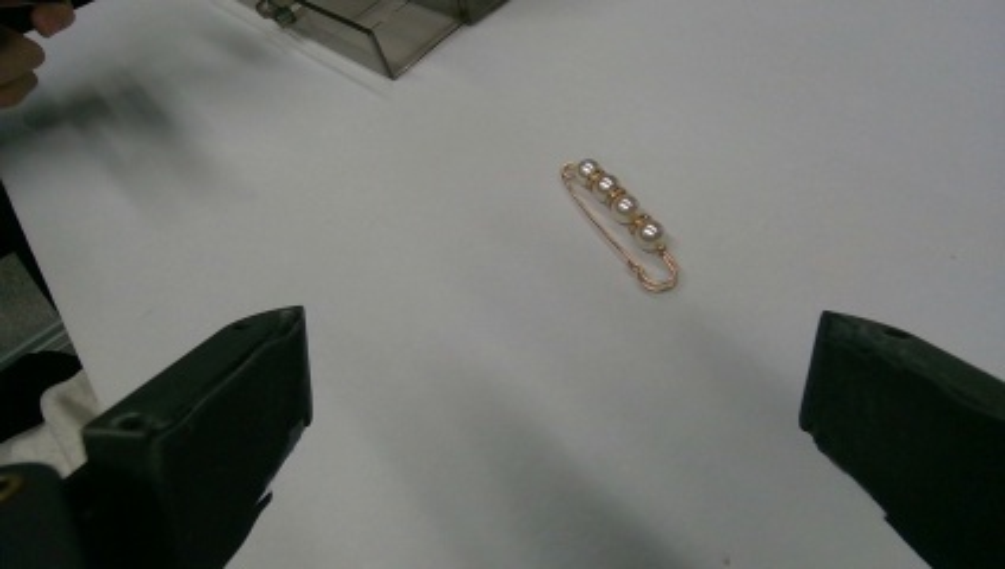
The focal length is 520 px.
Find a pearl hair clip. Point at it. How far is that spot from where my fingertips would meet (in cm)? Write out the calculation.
Where the fingertips would meet: at (542, 314), depth ≈ 11.2 cm
Pearl hair clip: at (584, 171), depth ≈ 22.2 cm
Forward = object depth - fingertip depth = 22.2 - 11.2 = 11.0 cm
Right of the fingertips ≈ 2.7 cm
Down from the fingertips ≈ -5.5 cm
Total distance = √(forward² + right² + down²) = √(11.0² + 2.7² + (-5.5)²) = 12.6 cm
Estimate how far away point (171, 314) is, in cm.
22.9
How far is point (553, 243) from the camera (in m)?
0.211
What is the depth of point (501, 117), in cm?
26.3
